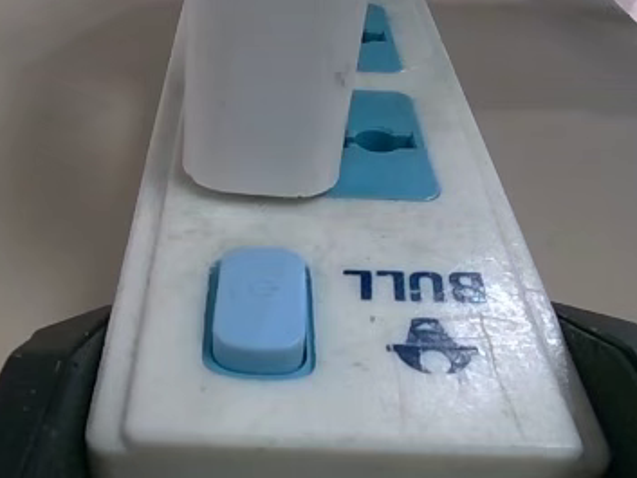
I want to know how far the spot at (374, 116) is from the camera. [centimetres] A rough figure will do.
approx. 12 centimetres
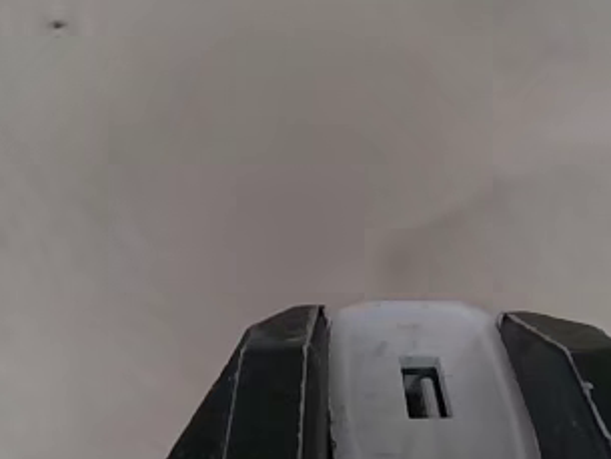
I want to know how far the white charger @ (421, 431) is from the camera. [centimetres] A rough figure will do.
approx. 8 centimetres
